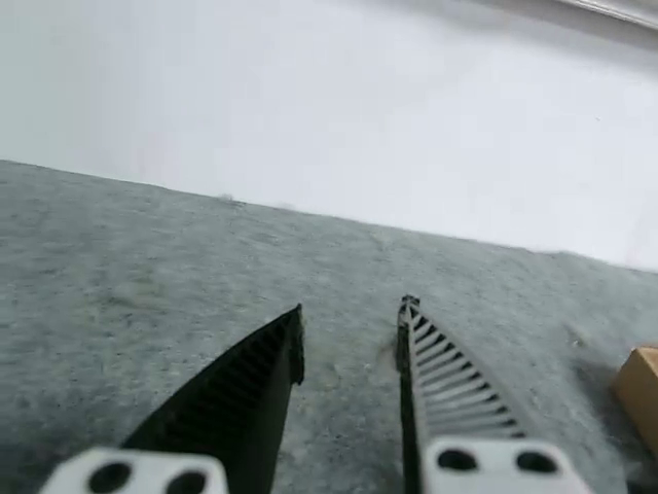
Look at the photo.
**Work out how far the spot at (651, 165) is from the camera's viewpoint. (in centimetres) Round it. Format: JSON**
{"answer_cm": 48}

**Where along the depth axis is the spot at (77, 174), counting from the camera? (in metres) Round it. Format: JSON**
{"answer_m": 0.42}

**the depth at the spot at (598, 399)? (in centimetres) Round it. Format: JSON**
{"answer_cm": 32}

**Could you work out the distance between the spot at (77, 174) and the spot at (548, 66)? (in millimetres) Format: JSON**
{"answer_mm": 430}

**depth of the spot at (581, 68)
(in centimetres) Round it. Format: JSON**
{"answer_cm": 42}

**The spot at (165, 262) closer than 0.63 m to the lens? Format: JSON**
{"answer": true}

